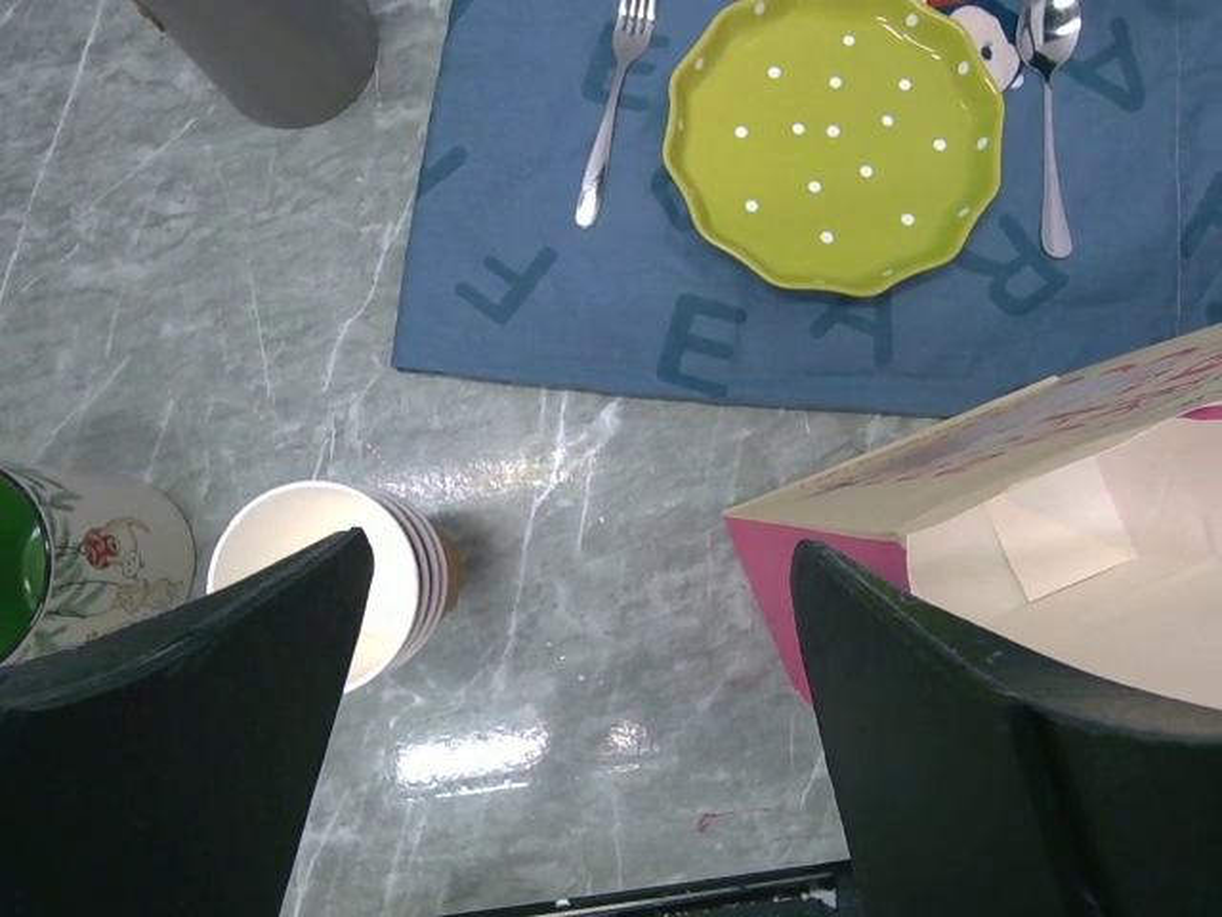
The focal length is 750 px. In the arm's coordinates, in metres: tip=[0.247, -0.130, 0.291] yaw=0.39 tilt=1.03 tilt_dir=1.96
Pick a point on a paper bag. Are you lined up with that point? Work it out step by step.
Paper bag: at (1054, 514)
Going straight down, the gripper lands at: (599, 567)
Error right in the picture ≈ 0.260 m
Error up in the picture ≈ 0.032 m
Picture right, in the arm's axes = (cos(yaw), sin(yaw)) = (cos(0.39), sin(0.39)) = (0.925, 0.380)
Picture up, in the arm's axes = (-sin(yaw), cos(yaw)) = (-0.380, 0.925)
Move = error right × picture right + error up × picture up = 0.260 × (0.925, 0.380) + 0.032 × (-0.380, 0.925) = (0.228, 0.128) m
Target = tip + move = (0.247, -0.130) + (0.228, 0.128) = (0.475, -0.002) m
Length of the move = √(0.228² + 0.128²) = 0.261 m
Lined up (within 0.02 m)? 0.261 ≥ 0.02, so no
